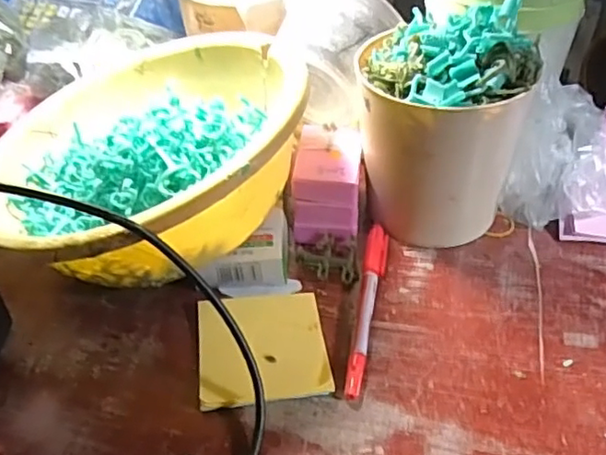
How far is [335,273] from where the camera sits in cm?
40.4

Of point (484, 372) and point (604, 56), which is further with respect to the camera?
point (604, 56)

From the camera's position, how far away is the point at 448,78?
355mm

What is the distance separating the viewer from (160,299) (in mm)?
390

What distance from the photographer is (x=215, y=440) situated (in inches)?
12.46

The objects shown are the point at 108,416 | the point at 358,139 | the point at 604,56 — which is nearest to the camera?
the point at 108,416

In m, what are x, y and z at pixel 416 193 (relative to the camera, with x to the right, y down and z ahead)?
(0.074, -0.022, 0.391)

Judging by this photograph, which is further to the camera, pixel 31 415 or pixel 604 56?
pixel 604 56

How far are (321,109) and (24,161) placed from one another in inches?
8.53

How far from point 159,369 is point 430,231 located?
19.8cm

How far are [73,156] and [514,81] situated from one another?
30.0 cm

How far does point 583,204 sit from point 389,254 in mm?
137

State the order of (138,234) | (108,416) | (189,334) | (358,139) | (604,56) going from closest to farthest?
(138,234), (108,416), (189,334), (358,139), (604,56)

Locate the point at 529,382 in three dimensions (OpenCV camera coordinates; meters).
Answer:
(0.127, 0.087, 0.337)

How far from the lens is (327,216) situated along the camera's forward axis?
1.343ft

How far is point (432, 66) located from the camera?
359 mm

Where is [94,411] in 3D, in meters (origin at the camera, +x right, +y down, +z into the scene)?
(-0.115, 0.101, 0.331)

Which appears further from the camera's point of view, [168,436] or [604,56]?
[604,56]

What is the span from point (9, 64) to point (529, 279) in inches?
17.38

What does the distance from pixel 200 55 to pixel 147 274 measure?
195mm

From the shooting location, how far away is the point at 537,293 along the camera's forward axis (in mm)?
387

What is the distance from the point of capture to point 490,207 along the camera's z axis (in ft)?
1.379

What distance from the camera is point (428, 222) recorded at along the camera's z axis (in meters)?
0.404
